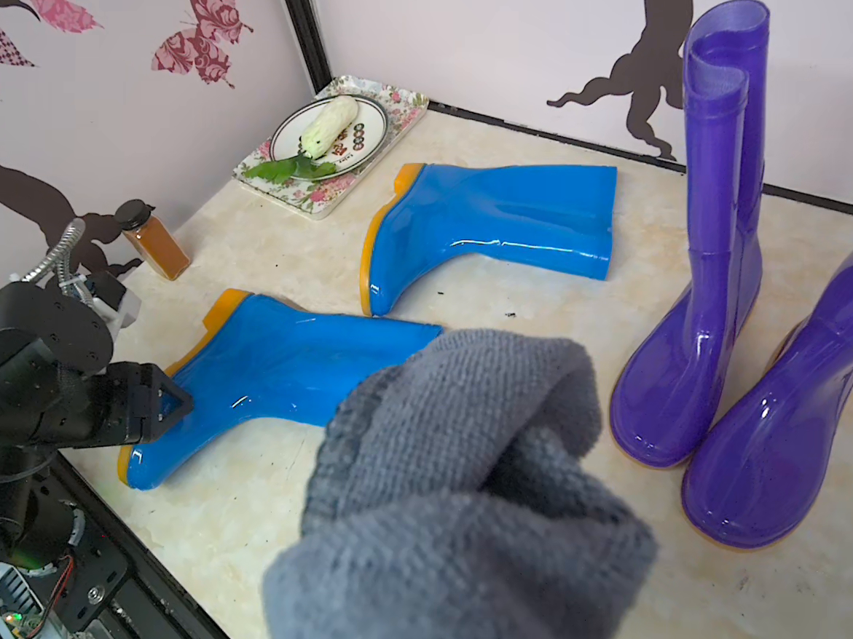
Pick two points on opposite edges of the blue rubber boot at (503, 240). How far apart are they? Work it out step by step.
Actual size ≈ 28.1 cm
Opposite edges: (366, 239), (611, 241)
Size in pixels = √((611 − 366)² + (241 − 239)²) = 245 px
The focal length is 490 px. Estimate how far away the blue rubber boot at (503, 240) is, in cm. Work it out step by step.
Depth = focal length × actual size / size in pixels = 490 × 28.1 / 245 = 56.2 cm
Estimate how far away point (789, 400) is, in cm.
37.5
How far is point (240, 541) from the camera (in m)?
0.49
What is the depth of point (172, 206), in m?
0.82
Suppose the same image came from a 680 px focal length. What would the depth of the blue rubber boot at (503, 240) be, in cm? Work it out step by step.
Depth = focal length × actual size / size in pixels = 680 × 28.1 / 245 = 78.0 cm
